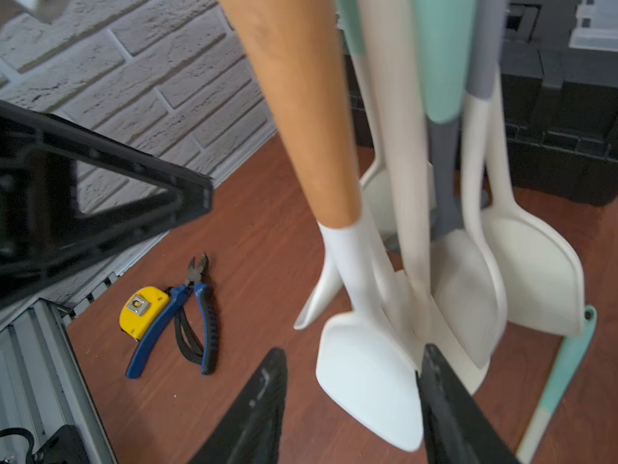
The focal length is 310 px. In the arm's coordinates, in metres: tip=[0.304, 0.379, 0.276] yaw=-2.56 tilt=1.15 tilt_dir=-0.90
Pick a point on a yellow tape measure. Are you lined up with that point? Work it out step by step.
Yellow tape measure: at (150, 300)
Going straight down, the gripper lands at: (405, 427)
Error right in the picture ≈ -0.333 m
Error up in the picture ≈ 0.130 m
Picture right, in the arm's axes = (cos(yaw), sin(yaw)) = (cos(-2.56), sin(-2.56)) = (-0.836, -0.549)
Picture up, in the arm's axes = (-sin(yaw), cos(yaw)) = (0.549, -0.836)
Move = error right × picture right + error up × picture up = -0.333 × (-0.836, -0.549) + 0.130 × (0.549, -0.836) = (0.350, 0.074) m
New position = tip + move = (0.304, 0.379) + (0.350, 0.074) = (0.654, 0.453) m
Length of the move = √(0.350² + 0.074²) = 0.358 m
Lined up (within 0.02 m)? 0.358 ≥ 0.02, so no
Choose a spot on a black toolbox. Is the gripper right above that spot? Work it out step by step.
Black toolbox: at (596, 102)
Going straight down, the gripper lands at: (405, 427)
Error right in the picture ≈ 0.209 m
Error up in the picture ≈ 0.224 m
Picture right, in the arm's axes = (cos(yaw), sin(yaw)) = (cos(-2.56), sin(-2.56)) = (-0.836, -0.549)
Picture up, in the arm's axes = (-sin(yaw), cos(yaw)) = (0.549, -0.836)
Move = error right × picture right + error up × picture up = 0.209 × (-0.836, -0.549) + 0.224 × (0.549, -0.836) = (-0.052, -0.302) m
New position = tip + move = (0.304, 0.379) + (-0.052, -0.302) = (0.252, 0.077) m
Length of the move = √((-0.052)² + (-0.302)²) = 0.306 m
Lined up (within 0.02 m)? 0.306 ≥ 0.02, so no
